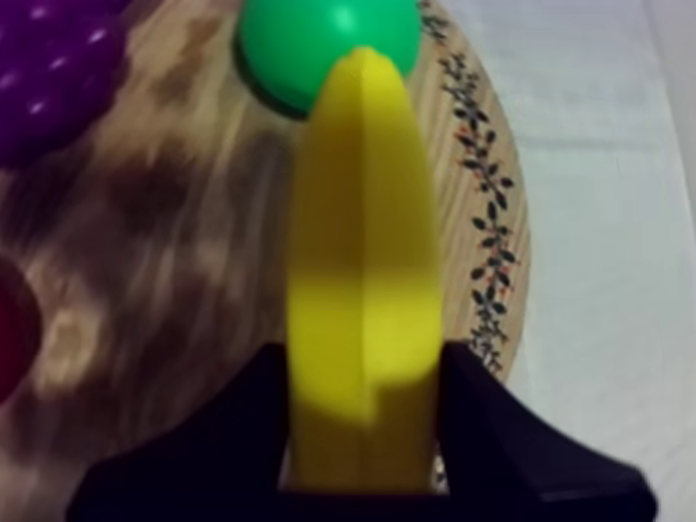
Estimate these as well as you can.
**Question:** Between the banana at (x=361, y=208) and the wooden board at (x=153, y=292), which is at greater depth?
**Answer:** wooden board

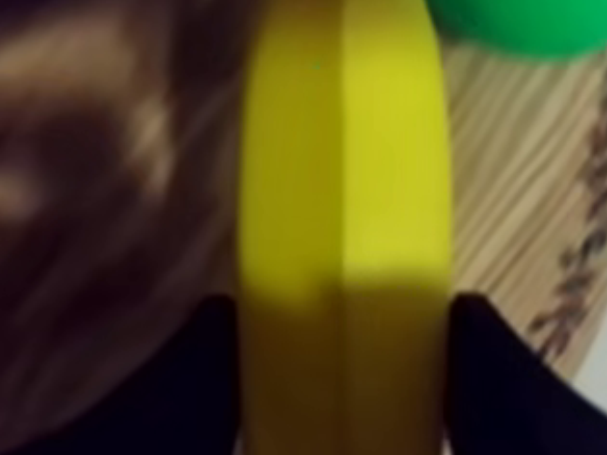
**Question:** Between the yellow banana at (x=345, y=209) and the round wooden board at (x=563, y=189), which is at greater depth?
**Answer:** round wooden board

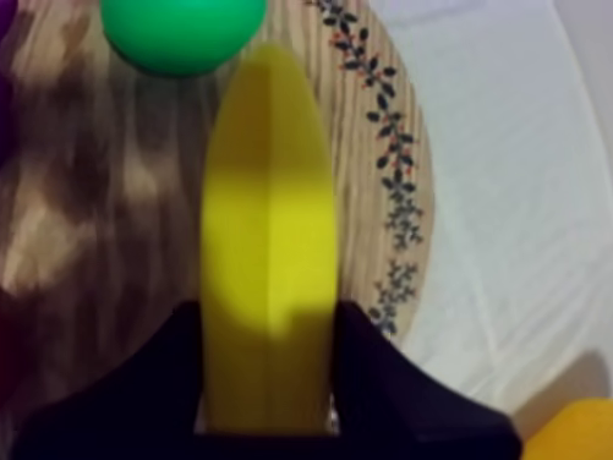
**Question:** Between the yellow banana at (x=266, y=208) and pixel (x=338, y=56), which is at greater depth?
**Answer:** pixel (x=338, y=56)

